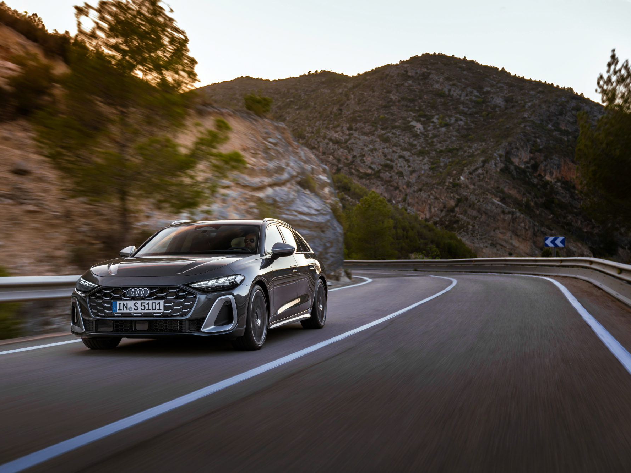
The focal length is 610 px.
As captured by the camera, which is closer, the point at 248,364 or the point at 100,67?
the point at 248,364

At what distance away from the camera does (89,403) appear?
4.29 m

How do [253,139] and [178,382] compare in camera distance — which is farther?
[253,139]

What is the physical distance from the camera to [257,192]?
25293 mm

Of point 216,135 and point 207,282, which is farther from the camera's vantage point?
point 216,135

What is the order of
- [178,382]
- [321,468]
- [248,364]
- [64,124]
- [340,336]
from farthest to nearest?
[64,124]
[340,336]
[248,364]
[178,382]
[321,468]

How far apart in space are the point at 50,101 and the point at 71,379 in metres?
16.6

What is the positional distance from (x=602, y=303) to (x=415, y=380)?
946 centimetres

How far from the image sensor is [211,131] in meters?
14.1

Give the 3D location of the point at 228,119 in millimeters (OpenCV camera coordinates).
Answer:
(-4413, -5942, 30728)

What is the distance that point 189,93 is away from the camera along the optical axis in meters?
14.3

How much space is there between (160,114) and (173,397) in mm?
10424

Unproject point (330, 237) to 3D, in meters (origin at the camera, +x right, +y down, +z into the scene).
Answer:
(0.66, 0.06, 26.27)

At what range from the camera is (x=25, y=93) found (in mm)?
19533

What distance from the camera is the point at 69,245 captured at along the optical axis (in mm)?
14397

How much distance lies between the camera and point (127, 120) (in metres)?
13.1

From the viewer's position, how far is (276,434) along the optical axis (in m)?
3.61

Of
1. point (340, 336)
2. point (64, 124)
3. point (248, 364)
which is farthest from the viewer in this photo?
point (64, 124)

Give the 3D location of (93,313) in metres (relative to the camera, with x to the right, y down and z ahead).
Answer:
(-2.27, 0.79, 6.21)

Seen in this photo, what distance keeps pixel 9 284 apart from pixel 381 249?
6871 centimetres

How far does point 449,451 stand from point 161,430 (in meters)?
1.69

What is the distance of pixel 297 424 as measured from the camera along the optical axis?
3846 mm

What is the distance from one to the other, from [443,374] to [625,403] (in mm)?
1509
